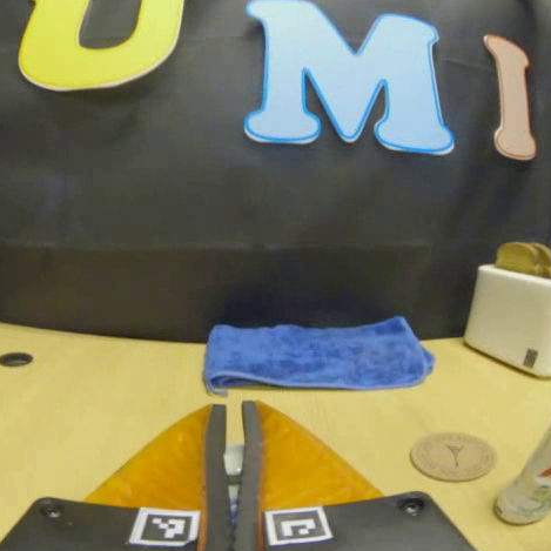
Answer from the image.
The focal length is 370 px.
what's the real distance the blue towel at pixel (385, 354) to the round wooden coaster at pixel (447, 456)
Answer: 25.1 centimetres
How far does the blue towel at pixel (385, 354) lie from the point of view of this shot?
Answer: 51.1 centimetres
